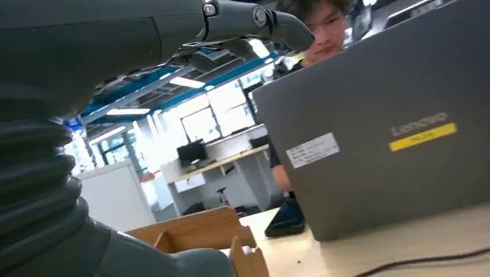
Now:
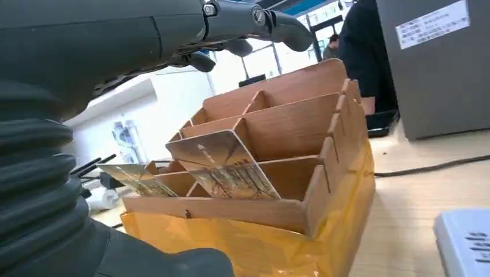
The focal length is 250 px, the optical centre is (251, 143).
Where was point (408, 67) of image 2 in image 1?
[303, 182]
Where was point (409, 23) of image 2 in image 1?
[296, 148]
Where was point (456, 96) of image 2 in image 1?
[345, 204]
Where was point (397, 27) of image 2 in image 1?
[288, 151]
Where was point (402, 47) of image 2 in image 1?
[294, 167]
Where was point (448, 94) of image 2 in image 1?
[339, 203]
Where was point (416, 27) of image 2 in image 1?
[302, 152]
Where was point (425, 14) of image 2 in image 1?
[306, 142]
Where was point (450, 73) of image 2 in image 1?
[336, 186]
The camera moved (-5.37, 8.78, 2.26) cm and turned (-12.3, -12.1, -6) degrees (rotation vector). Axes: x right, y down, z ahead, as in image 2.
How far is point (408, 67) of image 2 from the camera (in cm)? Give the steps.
In image 1: (303, 182)
Lens distortion: small
Without the rotation = (303, 182) rotated by (12.3, 12.1, 6) degrees = (359, 137)
Parallax in y = 137 - 67 = 70 px
Pixels from centre = 137 - 143 = -6 px
Depth = (focal length * move down - pixels from centre * move ahead) / parallax = (250 * 8.78 - (-6) * 2.26) / 70 = (2195 - (-13.56)) / 70 = 2208.56 / 70 = 31.6 cm
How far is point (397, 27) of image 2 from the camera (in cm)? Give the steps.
In image 1: (288, 151)
Lens distortion: small
Without the rotation = (288, 151) rotated by (12.3, 12.1, 6) degrees = (347, 103)
Parallax in y = 103 - 27 = 76 px
Pixels from centre = 103 - 143 = -40 px
Depth = (focal length * move down - pixels from centre * move ahead) / parallax = (250 * 8.78 - (-40) * 2.26) / 76 = (2195 - (-90.4)) / 76 = 2285.4 / 76 = 30.1 cm
